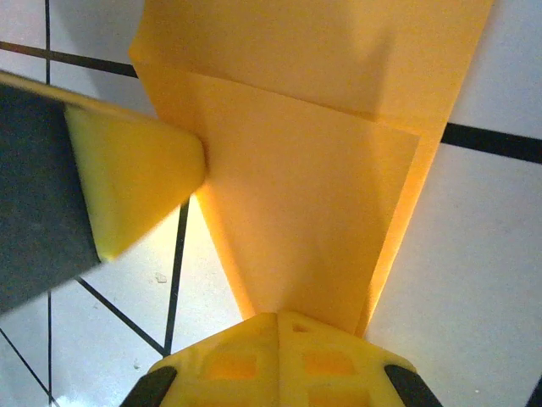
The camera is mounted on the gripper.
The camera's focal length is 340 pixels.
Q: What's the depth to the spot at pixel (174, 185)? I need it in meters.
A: 0.090
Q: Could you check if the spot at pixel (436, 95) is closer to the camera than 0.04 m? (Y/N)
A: N
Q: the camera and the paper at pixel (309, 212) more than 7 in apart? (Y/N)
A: N
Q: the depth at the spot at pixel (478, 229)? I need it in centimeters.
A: 6.4
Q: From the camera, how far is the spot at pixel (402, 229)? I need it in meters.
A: 0.071
